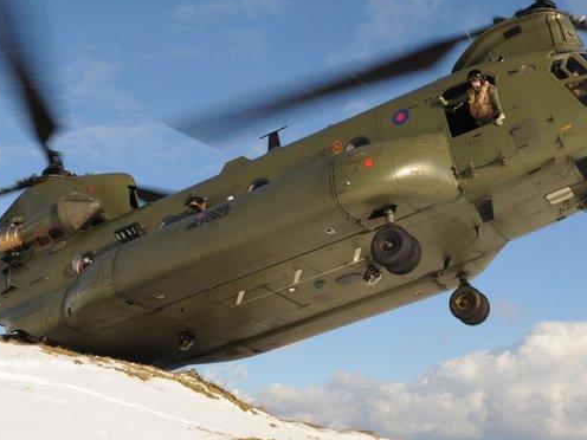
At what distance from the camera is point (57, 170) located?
20.1 meters

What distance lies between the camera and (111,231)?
1767cm

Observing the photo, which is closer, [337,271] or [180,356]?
[337,271]

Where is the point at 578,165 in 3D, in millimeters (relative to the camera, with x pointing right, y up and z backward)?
(4634, 895, -12203)

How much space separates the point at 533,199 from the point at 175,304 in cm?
723

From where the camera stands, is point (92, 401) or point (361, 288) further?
point (361, 288)

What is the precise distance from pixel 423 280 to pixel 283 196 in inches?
138

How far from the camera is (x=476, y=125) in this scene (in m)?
13.0

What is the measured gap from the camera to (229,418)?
12.6 meters

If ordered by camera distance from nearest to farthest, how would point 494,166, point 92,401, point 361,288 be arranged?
point 92,401, point 494,166, point 361,288

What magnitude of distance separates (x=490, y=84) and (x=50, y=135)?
11.6m

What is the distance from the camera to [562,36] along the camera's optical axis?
1352 cm

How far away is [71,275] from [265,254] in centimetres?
599

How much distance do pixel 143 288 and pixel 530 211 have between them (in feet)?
24.5

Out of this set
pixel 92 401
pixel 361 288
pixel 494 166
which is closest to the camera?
pixel 92 401

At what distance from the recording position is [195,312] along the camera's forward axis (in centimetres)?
1569

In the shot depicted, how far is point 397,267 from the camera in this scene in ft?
41.1

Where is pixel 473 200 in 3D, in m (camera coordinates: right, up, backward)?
(3.08, 0.33, -12.86)

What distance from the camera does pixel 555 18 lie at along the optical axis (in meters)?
13.7

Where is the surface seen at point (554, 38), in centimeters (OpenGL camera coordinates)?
(472, 329, -1349)

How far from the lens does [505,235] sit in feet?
46.3

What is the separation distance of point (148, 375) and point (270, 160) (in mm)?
4914

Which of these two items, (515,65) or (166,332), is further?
(166,332)
